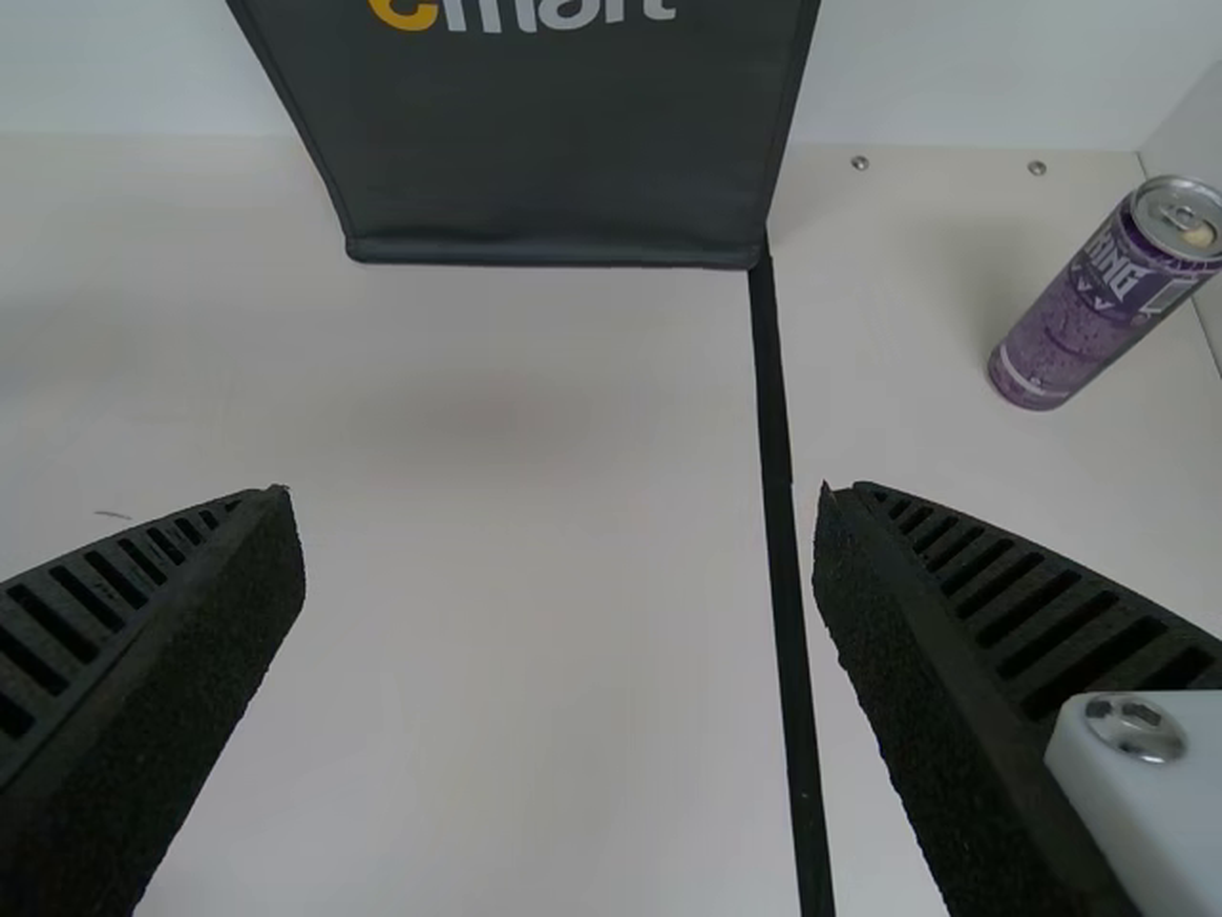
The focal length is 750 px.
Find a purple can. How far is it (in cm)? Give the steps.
Location: (1108, 298)
Edges: (1076, 254), (1145, 333)
Size in the image = sqrt((1145 - 1076)**2 + (333 - 254)**2) = 105 px
True size ~ 5.7 cm
Distance from the camera = focal length * true size / size in the image = 750 * 5.7 / 105 = 40.7 cm
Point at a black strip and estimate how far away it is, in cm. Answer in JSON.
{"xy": [778, 478], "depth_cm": 47.1}
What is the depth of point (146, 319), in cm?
51.6
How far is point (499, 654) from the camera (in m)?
0.423
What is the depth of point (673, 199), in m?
0.492
